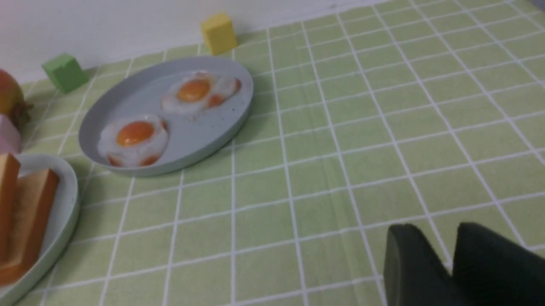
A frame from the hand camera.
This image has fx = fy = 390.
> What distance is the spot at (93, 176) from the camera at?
14.8 inches
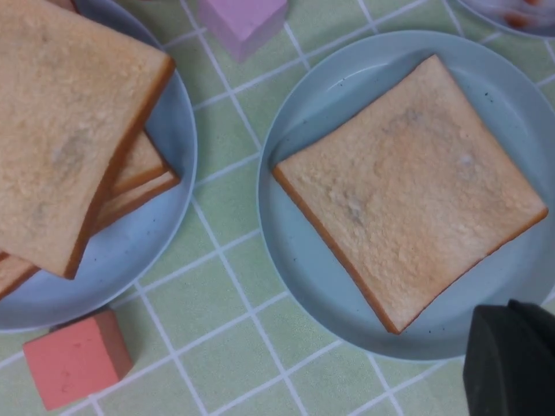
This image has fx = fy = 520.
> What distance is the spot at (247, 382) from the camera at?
11.5 inches
